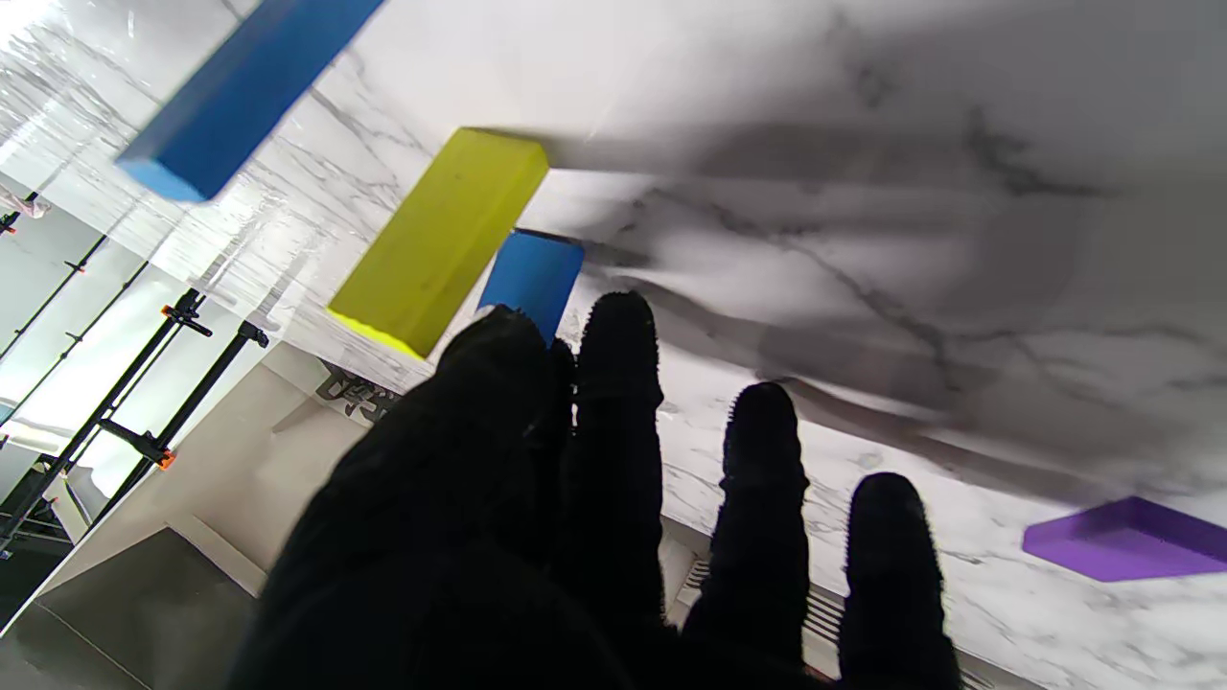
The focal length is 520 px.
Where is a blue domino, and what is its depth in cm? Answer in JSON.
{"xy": [189, 151], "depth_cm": 6.0}
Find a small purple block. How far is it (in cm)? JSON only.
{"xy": [1131, 540], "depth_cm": 10.6}
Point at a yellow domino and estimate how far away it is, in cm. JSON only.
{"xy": [419, 269], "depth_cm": 8.9}
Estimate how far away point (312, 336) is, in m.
0.596
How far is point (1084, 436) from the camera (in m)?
0.094
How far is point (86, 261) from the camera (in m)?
3.889
